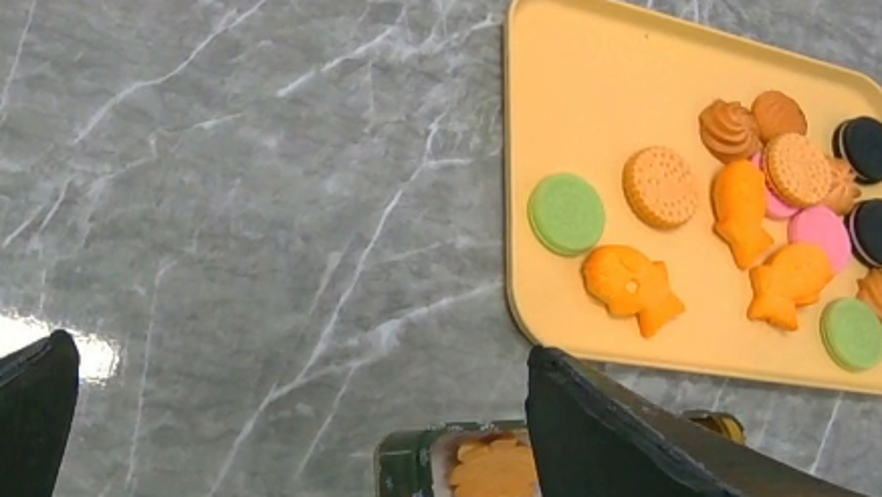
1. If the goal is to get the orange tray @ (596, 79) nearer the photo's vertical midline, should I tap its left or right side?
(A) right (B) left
A
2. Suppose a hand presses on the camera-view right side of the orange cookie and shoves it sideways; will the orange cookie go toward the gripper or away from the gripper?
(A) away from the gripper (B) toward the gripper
B
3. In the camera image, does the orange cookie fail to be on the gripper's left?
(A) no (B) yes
B
